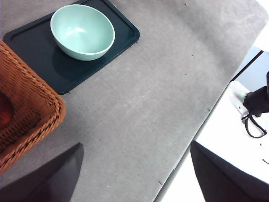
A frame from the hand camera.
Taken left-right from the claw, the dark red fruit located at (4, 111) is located 19 centimeters left.
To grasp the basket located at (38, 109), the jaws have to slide left.
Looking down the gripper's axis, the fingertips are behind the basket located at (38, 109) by 19 centimeters.
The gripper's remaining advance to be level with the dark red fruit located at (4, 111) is 15 centimeters.
